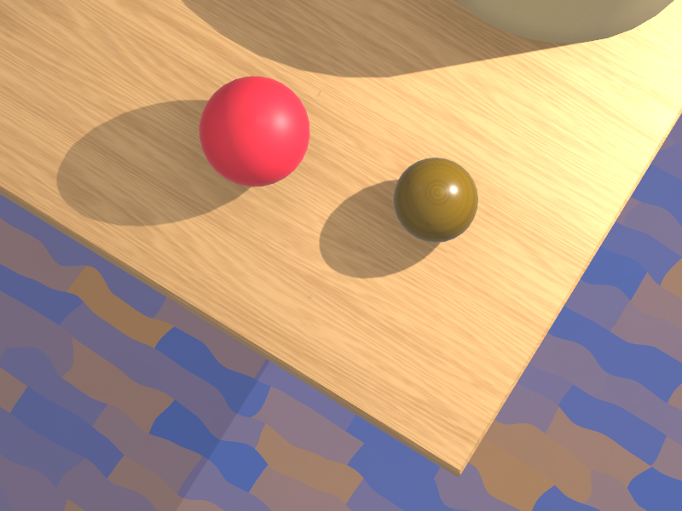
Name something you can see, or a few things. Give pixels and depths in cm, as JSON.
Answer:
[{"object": "ball", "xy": [254, 131], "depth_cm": 137.4}]

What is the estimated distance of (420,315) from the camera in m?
1.43

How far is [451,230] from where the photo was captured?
1.40 m

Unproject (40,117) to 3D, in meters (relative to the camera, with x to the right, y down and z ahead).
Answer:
(-0.185, -0.085, 1.441)

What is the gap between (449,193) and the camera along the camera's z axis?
138.6 centimetres

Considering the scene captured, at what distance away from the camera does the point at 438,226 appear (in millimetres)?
1390

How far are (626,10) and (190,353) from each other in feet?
3.01

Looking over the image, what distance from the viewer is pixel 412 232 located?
1402 millimetres

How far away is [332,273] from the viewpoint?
56.24 inches

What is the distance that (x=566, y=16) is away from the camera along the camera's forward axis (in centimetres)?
138.2

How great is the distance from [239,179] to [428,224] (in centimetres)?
11.5

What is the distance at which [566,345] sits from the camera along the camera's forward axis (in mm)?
2220

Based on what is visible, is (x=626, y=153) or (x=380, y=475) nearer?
(x=626, y=153)

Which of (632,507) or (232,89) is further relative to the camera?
(632,507)

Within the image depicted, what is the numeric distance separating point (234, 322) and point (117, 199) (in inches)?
4.13

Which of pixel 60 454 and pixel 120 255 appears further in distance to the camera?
pixel 60 454

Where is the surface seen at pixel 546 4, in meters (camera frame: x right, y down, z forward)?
(0.120, -0.146, 1.361)

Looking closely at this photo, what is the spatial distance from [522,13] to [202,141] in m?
0.21
